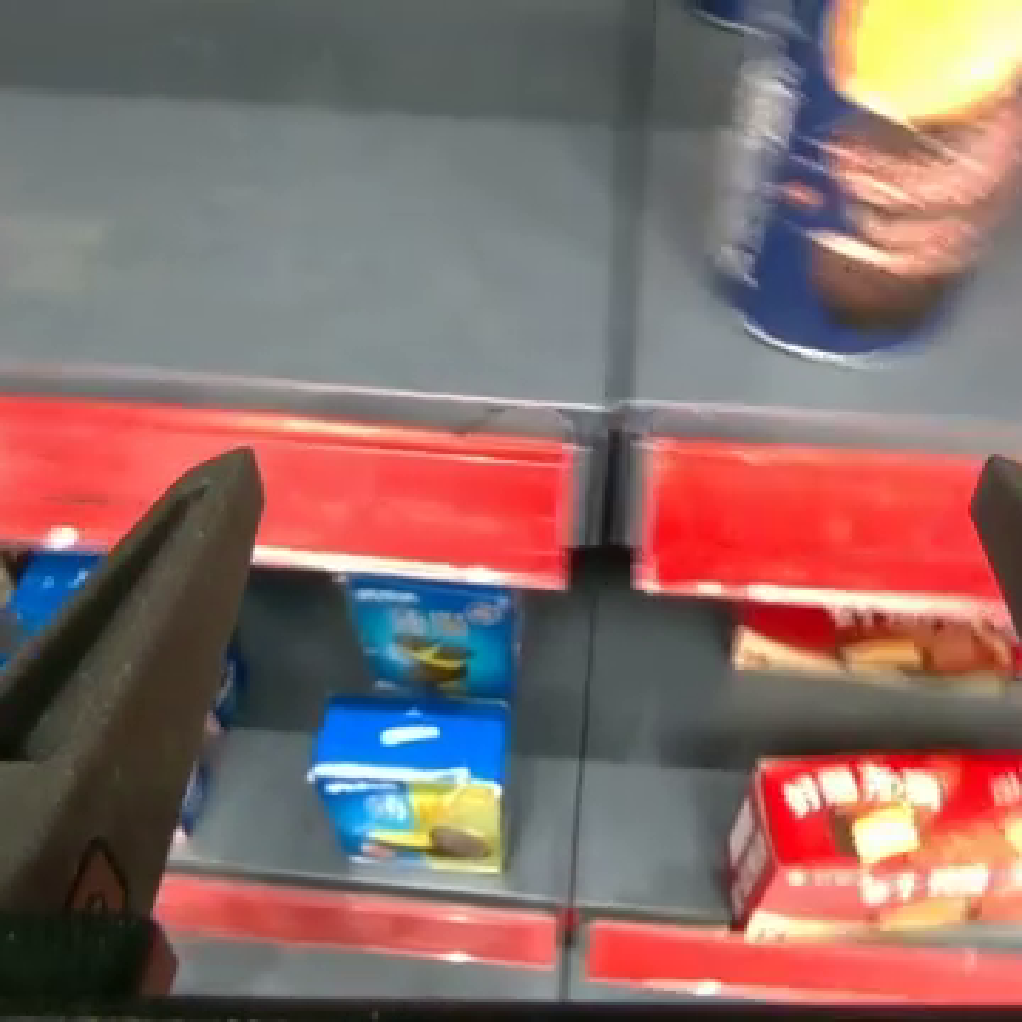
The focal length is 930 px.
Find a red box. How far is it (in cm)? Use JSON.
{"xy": [907, 838], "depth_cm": 45.3}
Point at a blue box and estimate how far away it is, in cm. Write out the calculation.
Position in the image: (407, 762)
Edges: (310, 781), (500, 786)
Size in pixels = sqrt((500 - 310)^2 + (786 - 781)^2) = 190 px
Real size ≈ 9.9 cm
Depth = focal length * real size / size in pixels = 930 * 9.9 / 190 = 48.5 cm
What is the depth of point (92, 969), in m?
0.060
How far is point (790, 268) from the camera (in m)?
0.224
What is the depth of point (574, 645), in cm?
60.9
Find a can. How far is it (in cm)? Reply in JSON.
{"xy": [887, 126], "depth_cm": 19.4}
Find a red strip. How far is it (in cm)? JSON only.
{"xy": [685, 960], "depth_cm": 50.8}
